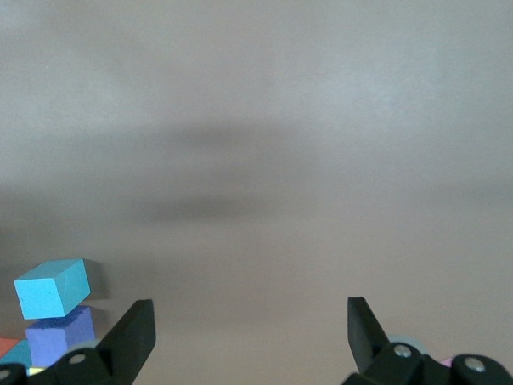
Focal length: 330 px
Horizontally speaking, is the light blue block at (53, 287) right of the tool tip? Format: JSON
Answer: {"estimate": false}
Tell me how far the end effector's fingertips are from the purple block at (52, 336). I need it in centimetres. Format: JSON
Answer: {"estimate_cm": 44.9}
